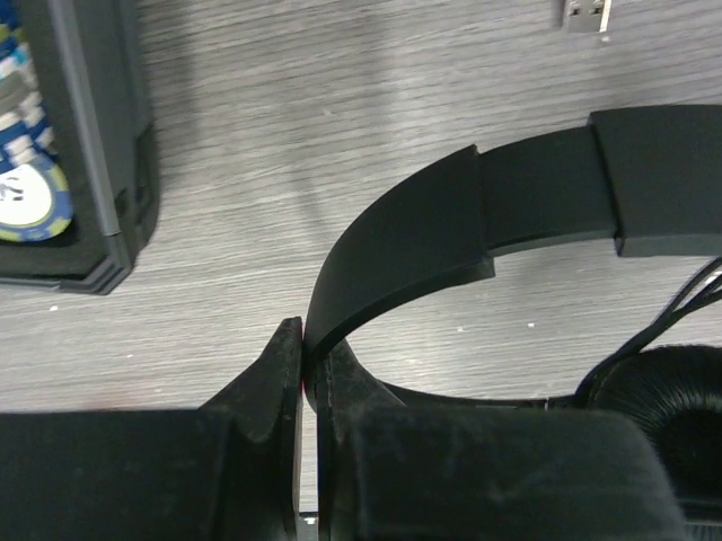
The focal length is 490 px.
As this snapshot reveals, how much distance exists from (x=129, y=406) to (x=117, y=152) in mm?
192

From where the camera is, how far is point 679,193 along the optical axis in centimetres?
7.1

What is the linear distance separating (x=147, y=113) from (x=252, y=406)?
5.00 inches

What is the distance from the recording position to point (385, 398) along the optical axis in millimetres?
88

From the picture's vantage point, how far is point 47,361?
25.4 centimetres

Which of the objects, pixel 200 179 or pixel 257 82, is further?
pixel 200 179

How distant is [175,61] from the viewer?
16.5 cm

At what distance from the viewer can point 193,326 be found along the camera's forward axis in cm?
24.2

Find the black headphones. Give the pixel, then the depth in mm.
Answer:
(536, 191), 77 mm

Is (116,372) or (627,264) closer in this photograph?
(627,264)

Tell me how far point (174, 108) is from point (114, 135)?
41 mm

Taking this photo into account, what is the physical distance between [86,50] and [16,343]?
19.4 centimetres

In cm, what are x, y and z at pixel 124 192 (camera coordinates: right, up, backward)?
(-7.5, 2.5, -14.9)

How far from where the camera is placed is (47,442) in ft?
0.10

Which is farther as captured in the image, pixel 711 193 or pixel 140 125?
pixel 140 125

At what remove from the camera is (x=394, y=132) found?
18.6cm

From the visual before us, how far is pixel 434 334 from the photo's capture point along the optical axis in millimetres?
252

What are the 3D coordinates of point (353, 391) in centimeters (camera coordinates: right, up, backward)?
(-0.2, -2.2, -8.8)
